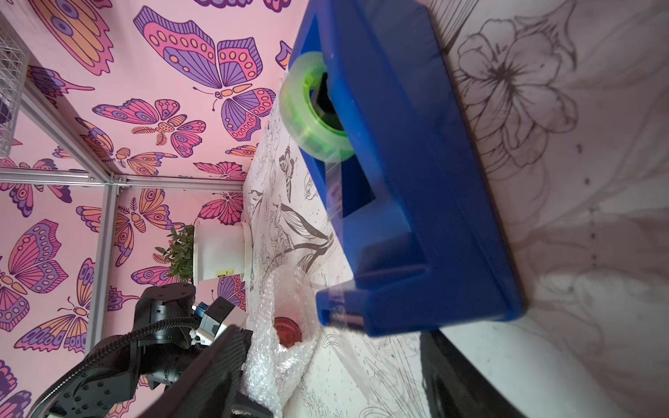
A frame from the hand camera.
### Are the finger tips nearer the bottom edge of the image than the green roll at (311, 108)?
Yes.

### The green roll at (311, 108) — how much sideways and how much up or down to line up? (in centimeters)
Approximately 0.9 cm left and 7.8 cm up.

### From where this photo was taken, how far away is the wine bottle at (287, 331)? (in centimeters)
I'd estimate 25.4 cm.

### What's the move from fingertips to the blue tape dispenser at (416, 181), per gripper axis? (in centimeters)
3.2 cm right, 5.6 cm up and 2.0 cm forward in the hand's frame.

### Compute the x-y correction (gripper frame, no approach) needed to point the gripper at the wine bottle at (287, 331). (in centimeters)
To line the gripper up with the wine bottle at (287, 331) in its own frame, it should move 4.6 cm left and 14.0 cm down.

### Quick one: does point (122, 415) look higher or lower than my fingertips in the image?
In the image, point (122, 415) appears lower than the fingertips.

